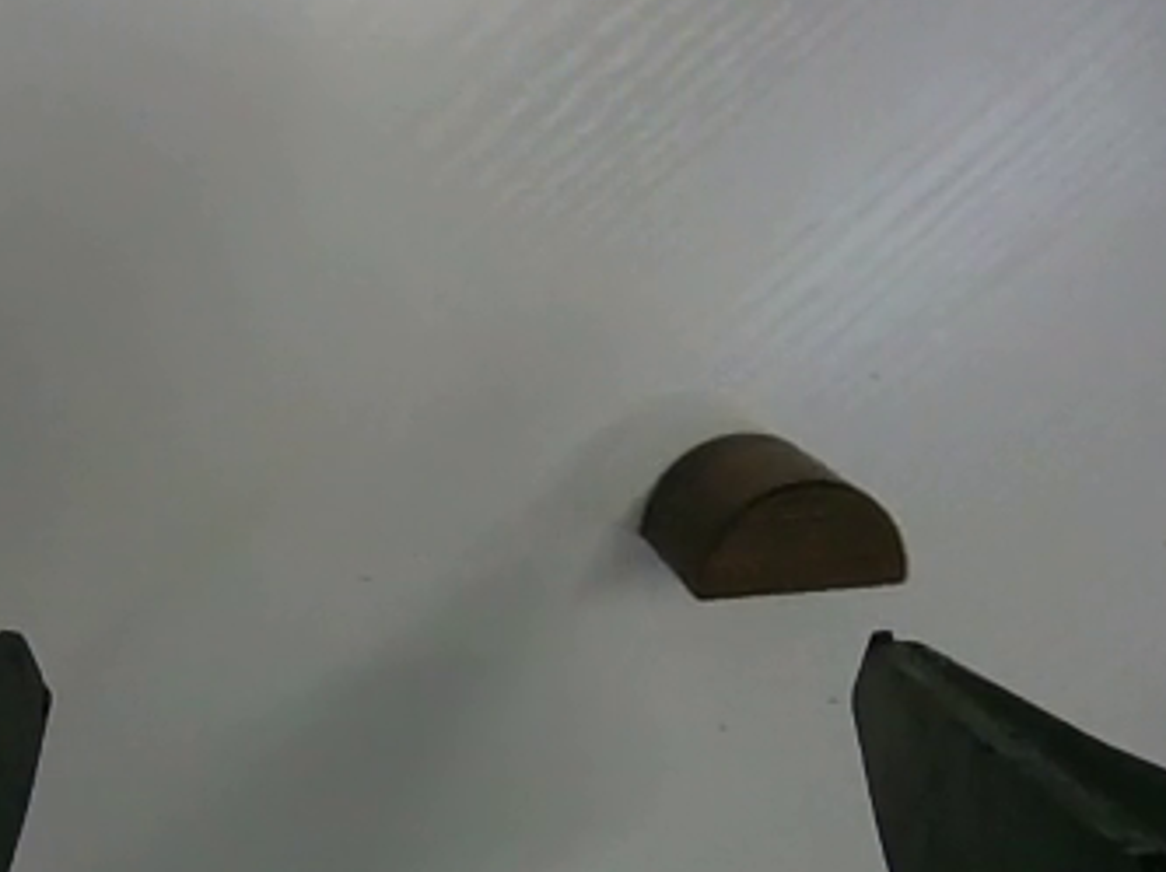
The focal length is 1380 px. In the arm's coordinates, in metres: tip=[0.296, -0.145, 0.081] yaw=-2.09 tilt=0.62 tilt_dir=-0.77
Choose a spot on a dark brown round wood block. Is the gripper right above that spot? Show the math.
Dark brown round wood block: at (751, 516)
Where the gripper would land: (379, 488)
Gap right in the picture: about 0.053 m
Gap up in the picture: about 0.000 m
Picture right, in the arm's axes = (cos(yaw), sin(yaw)) = (cos(-2.09), sin(-2.09)) = (-0.496, -0.868)
Picture up, in the arm's axes = (-sin(yaw), cos(yaw)) = (0.868, -0.496)
Move = gap right * picture right + gap up * picture up = 0.053 * (-0.496, -0.868) + 0.000 * (0.868, -0.496) = (-0.026, -0.046) m
Goal = tip + move = (0.296, -0.145) + (-0.026, -0.046) = (0.270, -0.191) m
Distance to move = sqrt((-0.026)^2 + (-0.046)^2) = 0.053 m
Lined up (within 0.02 m)? 0.053 >= 0.02, so no
